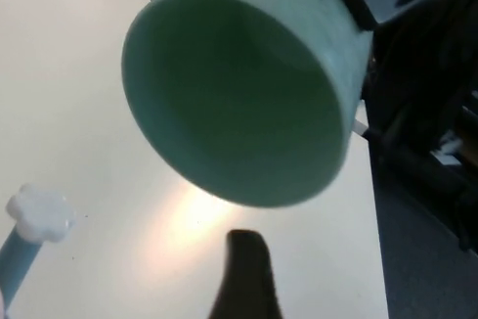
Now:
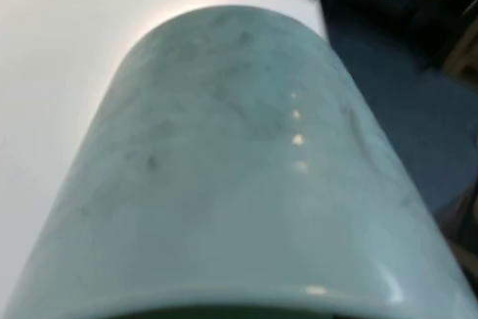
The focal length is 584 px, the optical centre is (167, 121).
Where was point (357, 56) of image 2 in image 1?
[402, 221]
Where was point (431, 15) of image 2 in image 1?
out of view
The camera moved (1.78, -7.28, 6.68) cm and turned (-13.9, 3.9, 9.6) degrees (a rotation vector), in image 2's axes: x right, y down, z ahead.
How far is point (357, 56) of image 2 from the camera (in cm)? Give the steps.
Match in image 1: (402, 221)
Lens distortion: small
Without the rotation = (402, 221) rotated by (13.9, -3.9, -9.6) degrees = (357, 42)
Parallax in y = 42 - 56 = -14 px
Pixels from centre = 42 - 121 = -79 px
Depth = (focal length * move down - pixels from centre * move ahead) / parallax = (584 * (-7.28) - (-79) * 6.68) / (-14) = (-4251.52 - (-527.72)) / (-14) = -3723.8 / (-14) = 266.0 cm
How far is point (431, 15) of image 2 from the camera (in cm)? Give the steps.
Match in image 1: out of view, so can't triangulate
Estimated depth: about 266.9 cm
